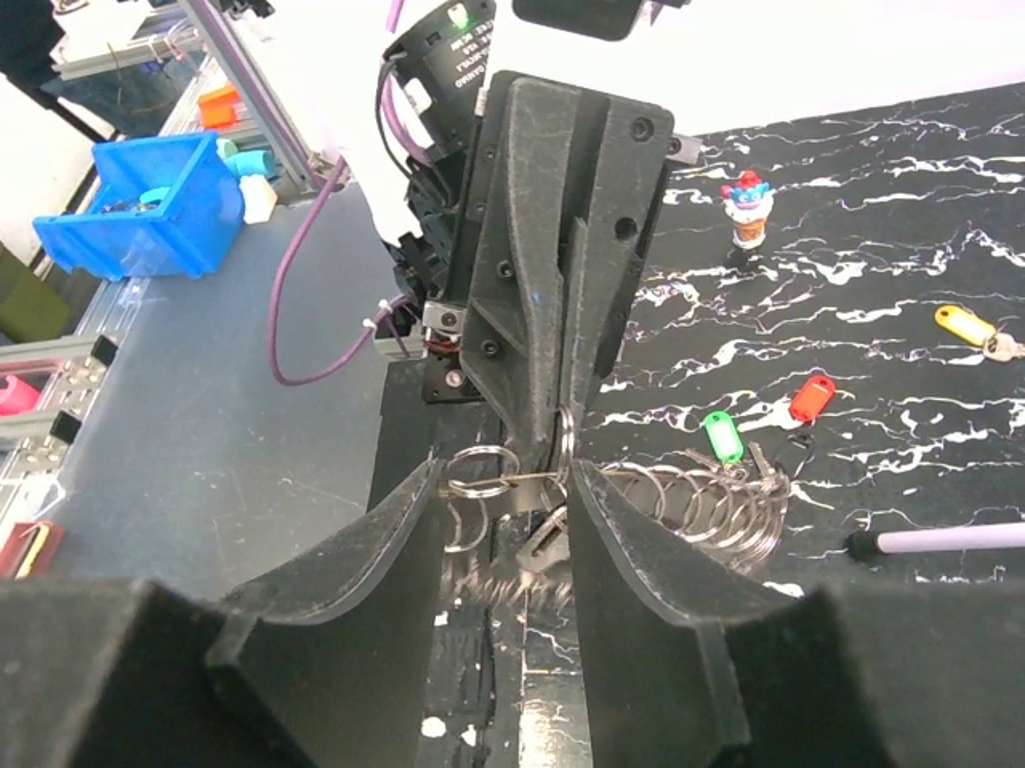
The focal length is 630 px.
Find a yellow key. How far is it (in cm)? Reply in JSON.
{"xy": [958, 320], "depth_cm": 52.7}
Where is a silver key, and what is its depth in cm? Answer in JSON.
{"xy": [1001, 348], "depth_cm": 50.6}
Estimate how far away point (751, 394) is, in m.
0.538
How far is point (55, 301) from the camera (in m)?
2.052
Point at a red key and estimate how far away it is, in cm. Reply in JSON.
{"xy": [817, 392], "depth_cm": 52.0}
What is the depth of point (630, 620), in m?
0.071
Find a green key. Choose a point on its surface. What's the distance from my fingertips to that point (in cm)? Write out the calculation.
Where the fingertips would meet: at (507, 474), depth ≈ 14.9 cm
Green key: at (721, 428), depth ≈ 52.3 cm
Ahead = object depth - fingertip depth = 52.3 - 14.9 = 37.4 cm
Right of the fingertips ≈ 17.5 cm
Down from the fingertips ≈ 1.2 cm
Total distance = sqrt(ahead^2 + right^2 + down^2) = sqrt(37.4^2 + 17.5^2 + 1.2^2) = 41.3 cm
